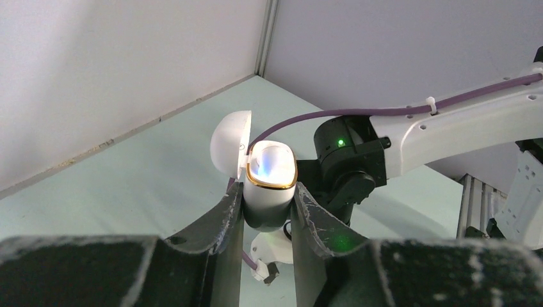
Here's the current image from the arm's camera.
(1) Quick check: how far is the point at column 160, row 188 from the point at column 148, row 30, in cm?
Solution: 32.0 centimeters
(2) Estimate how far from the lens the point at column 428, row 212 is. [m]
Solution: The depth is 0.637 meters.
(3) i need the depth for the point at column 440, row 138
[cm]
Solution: About 26.1 centimeters from the camera.
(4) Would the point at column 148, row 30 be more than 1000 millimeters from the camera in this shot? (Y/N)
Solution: N
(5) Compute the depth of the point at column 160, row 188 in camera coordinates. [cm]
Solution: Roughly 53.6 centimeters from the viewpoint.
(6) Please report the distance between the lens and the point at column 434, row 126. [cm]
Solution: It's roughly 25.8 centimeters from the lens.
